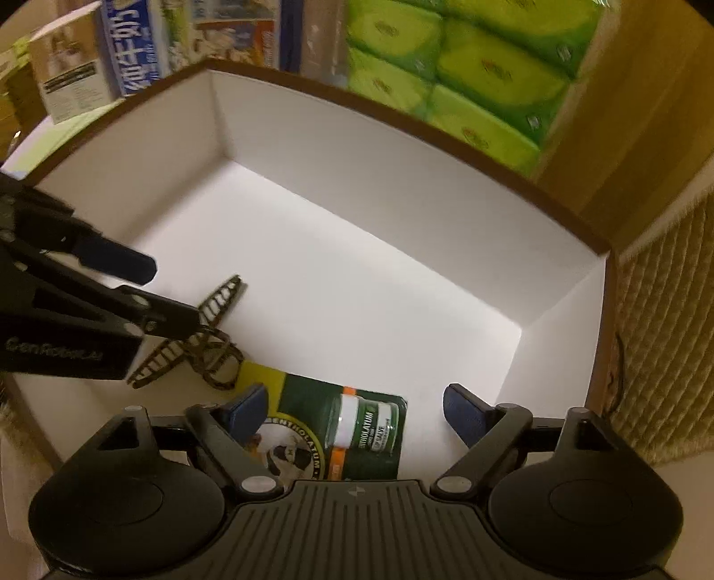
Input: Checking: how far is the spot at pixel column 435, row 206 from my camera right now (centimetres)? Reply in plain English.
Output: The z-distance from the camera to the spot at pixel column 435, row 206 is 21.6 cm.
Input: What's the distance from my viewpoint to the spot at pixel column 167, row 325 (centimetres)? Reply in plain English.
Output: Seen from the camera, the spot at pixel column 167, row 325 lies at a depth of 13.2 cm.
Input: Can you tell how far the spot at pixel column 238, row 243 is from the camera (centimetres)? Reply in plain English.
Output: From where the picture was taken, the spot at pixel column 238, row 243 is about 25.8 cm away.
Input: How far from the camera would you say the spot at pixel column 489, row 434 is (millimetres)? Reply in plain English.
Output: From where the picture was taken, the spot at pixel column 489, row 434 is about 77 mm away.
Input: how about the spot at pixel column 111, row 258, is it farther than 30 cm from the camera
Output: no
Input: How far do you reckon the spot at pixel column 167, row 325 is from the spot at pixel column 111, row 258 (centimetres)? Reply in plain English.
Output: The spot at pixel column 167, row 325 and the spot at pixel column 111, row 258 sit about 6.2 cm from each other.
